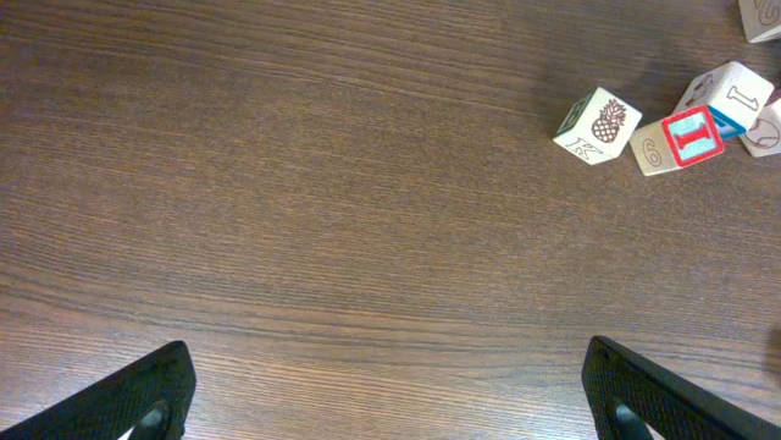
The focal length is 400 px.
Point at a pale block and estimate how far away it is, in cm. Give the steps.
Location: (603, 120)
Endpoints: (570, 110), (625, 144)
Apparent size = √((625 - 570)² + (144 - 110)²) = 65 px
Real size ≈ 3.7 cm
Depth = focal length · real size / apparent size = 400 · 3.7 / 65 = 22.8 cm
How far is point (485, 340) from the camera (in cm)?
24.8
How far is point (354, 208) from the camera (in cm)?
24.9
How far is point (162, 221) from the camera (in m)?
0.245
